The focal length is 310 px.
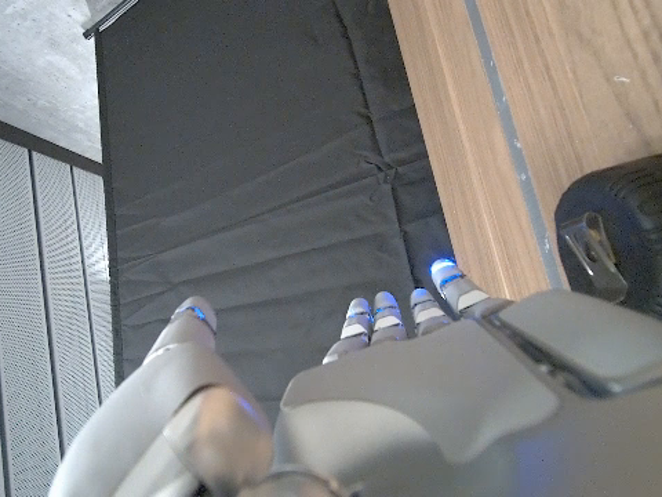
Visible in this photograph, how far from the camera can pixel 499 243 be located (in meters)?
0.318

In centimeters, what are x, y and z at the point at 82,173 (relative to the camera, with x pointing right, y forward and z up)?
(-134.6, 153.8, 37.3)

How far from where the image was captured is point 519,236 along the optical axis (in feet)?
0.913

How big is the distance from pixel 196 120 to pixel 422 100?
23.33 inches

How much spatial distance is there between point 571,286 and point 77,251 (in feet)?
6.183

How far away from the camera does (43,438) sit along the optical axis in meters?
1.105

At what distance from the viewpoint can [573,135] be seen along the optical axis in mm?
189

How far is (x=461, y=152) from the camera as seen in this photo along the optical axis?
14.58 inches

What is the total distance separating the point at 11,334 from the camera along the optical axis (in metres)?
1.080

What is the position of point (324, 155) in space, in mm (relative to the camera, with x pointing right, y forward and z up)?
(-17, 677, 185)

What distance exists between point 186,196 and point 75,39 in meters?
0.783

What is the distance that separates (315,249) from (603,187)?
0.555 meters

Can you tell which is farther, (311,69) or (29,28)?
(29,28)

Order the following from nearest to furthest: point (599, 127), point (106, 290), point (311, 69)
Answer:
point (599, 127) < point (311, 69) < point (106, 290)

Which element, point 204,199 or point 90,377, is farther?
point 90,377

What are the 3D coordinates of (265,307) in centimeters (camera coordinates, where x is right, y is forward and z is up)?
(-15.3, 68.5, -12.5)

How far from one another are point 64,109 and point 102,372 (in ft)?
3.757

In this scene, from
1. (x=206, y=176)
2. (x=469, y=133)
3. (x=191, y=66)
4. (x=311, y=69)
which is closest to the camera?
(x=469, y=133)

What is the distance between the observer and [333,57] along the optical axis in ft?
2.270

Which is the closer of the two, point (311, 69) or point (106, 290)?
point (311, 69)

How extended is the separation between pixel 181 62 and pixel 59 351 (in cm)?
127.0

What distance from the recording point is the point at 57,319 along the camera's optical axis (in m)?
1.258

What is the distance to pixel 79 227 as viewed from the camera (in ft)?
4.785
